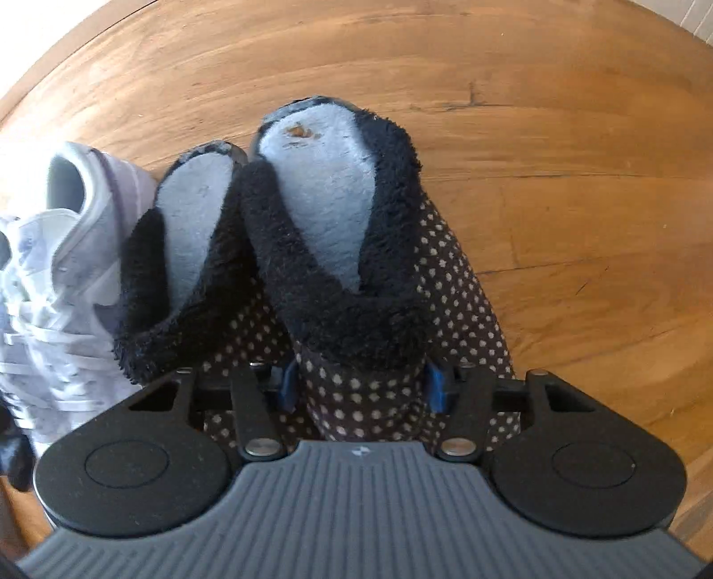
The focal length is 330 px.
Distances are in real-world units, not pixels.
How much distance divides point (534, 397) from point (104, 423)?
11.2 centimetres

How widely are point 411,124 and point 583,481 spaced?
0.699 feet

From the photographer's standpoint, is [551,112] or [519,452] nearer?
[519,452]

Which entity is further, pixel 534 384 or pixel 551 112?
pixel 551 112

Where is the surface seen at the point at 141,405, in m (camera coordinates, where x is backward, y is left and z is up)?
(-0.074, 0.062, -0.030)

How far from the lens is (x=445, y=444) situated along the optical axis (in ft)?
0.212

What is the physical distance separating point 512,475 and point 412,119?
21.1 centimetres

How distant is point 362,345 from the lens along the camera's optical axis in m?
0.102

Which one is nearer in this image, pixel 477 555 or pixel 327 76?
pixel 477 555

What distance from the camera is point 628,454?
0.164ft

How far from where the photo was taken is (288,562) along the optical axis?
3.6 cm

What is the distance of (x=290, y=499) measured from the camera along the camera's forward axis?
4.9cm

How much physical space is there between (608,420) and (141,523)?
103mm

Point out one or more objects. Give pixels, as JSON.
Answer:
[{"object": "brown polka-dot slipper", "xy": [370, 391]}, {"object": "white sneaker", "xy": [53, 250]}]

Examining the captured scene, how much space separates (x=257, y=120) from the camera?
20.5cm

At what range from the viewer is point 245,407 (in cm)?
7.7

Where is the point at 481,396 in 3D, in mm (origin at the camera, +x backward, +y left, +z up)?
(-81, -31, -26)

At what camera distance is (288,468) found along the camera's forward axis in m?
0.057
